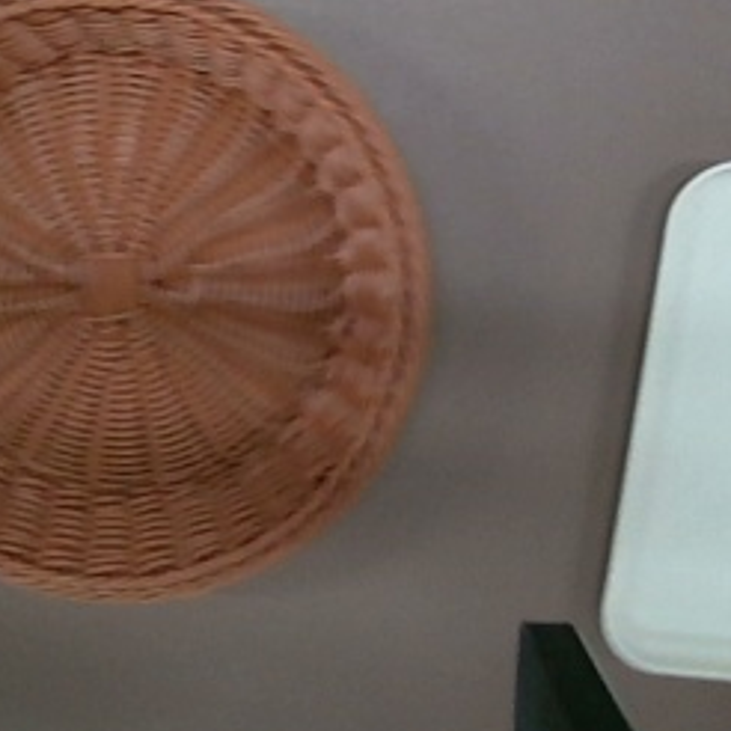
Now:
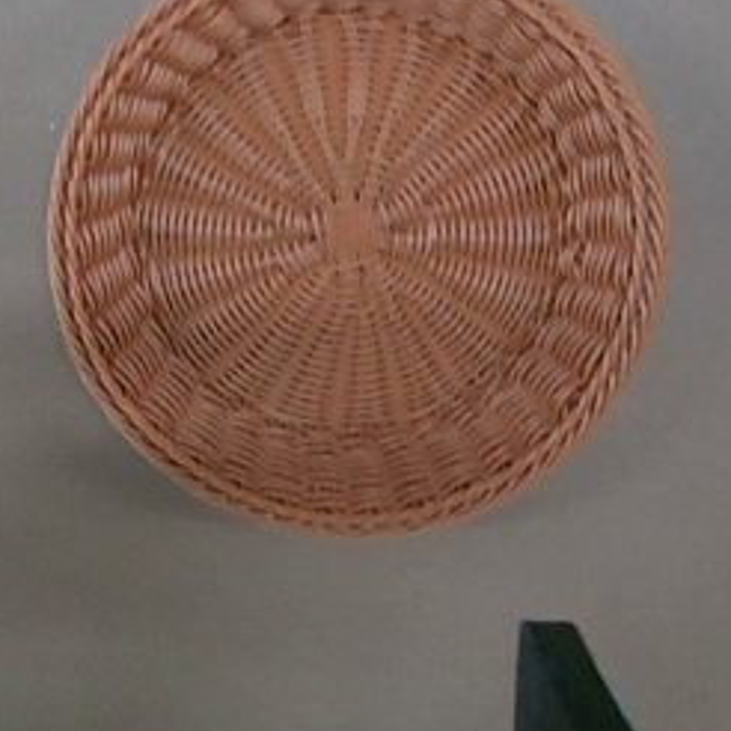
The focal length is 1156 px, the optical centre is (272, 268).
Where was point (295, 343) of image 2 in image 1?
[54, 392]
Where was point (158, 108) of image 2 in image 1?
out of view
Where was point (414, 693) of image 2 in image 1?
out of view
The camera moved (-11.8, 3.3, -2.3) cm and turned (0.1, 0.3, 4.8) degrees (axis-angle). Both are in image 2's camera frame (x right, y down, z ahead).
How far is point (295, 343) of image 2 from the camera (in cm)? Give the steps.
In image 1: (54, 392)
Lens distortion: small
With the camera's turn undone = (54, 392) rotated by (-0.1, -0.3, -4.8) degrees = (59, 412)
Disparity in x = 59 - 295 = -236 px
Pixels from centre = 59 - 272 = -213 px
Depth = (focal length * move right - pixels from centre * move ahead) / disparity = (1156 * (-11.8) - (-213) * (-2.3)) / (-236) = (-13640.8 - 489.9) / (-236) = -14130.7 / (-236) = 59.9 cm
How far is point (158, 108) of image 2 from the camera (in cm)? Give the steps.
In image 1: out of view, so can't triangulate
Depth: about 56.6 cm
